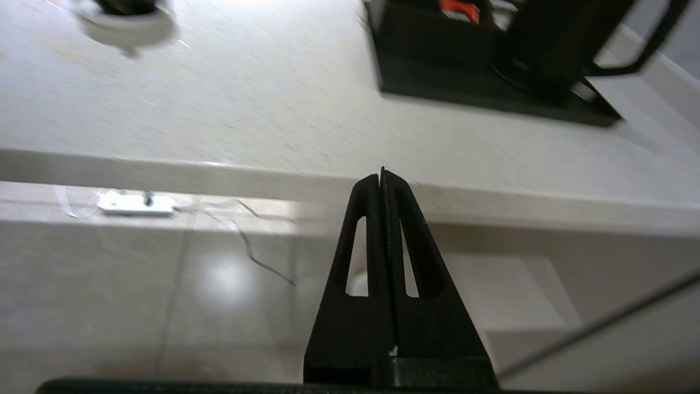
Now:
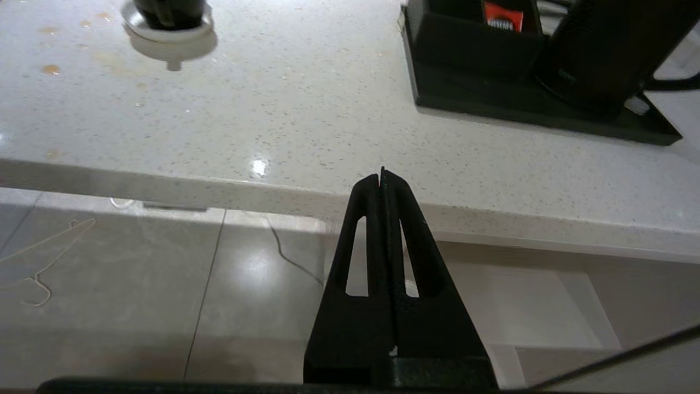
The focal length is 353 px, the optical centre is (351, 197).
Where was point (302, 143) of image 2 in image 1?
[266, 127]
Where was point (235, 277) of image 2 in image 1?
[204, 283]
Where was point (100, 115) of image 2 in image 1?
[50, 100]
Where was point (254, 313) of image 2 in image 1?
[225, 319]
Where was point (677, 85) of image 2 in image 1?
[616, 71]
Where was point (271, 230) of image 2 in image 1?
[240, 234]
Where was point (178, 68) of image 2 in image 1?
[134, 54]
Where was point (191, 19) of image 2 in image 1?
[144, 4]
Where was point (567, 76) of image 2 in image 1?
[520, 65]
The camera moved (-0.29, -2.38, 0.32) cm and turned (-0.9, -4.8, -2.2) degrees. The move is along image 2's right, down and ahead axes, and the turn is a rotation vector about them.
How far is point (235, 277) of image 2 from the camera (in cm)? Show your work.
In image 1: (204, 283)
Lens distortion: small
Without the rotation = (204, 283) rotated by (0.9, 4.8, 2.2) degrees = (235, 270)
Shift in y = 270 − 277 = -7 px, too small to triangulate
Depth ≈ 119.2 cm
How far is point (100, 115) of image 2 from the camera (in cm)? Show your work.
In image 1: (50, 100)
Lens distortion: small
Without the rotation = (50, 100) rotated by (0.9, 4.8, 2.2) degrees = (100, 90)
Shift in y = 90 − 115 = -25 px
Pixels from centre = 90 − 197 = -107 px
Depth = (focal length × move down − pixels from centre × move ahead) / shift = (353 × (-2.38) − (-107) × 0.32) / (-25) = (-840.14 − (-34.24)) / (-25) = -805.9 / (-25) = 32.2 cm
